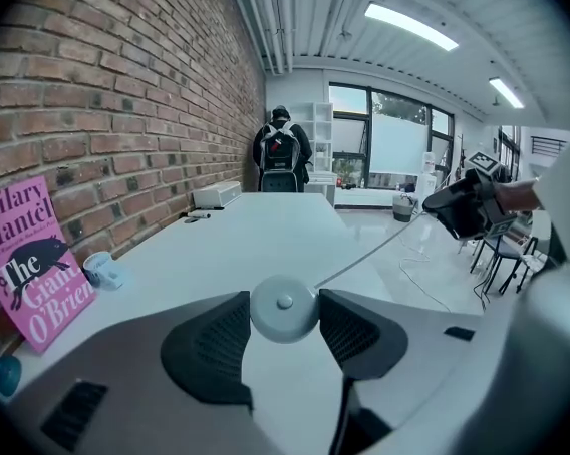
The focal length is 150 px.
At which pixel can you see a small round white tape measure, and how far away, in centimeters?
(283, 310), 8.9 centimeters

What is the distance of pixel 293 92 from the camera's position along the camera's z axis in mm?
2101

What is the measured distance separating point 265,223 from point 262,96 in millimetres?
2453

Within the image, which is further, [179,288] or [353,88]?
[353,88]

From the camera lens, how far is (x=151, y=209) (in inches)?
15.42

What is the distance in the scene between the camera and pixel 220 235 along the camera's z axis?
0.408 m

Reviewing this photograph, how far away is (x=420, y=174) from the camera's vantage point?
8.176 feet

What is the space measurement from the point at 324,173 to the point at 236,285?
2262mm

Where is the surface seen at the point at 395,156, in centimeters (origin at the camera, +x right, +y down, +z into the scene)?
(242.3, -151.0, 267.5)

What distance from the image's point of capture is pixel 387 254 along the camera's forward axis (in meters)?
1.557

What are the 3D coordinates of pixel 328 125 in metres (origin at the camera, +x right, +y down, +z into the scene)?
(0.713, -1.640, 2.104)

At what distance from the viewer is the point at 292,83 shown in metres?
2.030

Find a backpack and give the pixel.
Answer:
[281, 149]

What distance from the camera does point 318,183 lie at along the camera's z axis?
2170 mm

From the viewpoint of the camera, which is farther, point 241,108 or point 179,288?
point 241,108

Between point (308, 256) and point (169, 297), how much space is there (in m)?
0.272

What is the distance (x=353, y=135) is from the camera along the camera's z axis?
2628 mm

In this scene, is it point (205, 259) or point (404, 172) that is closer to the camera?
point (205, 259)

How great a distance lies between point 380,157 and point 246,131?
284.1cm
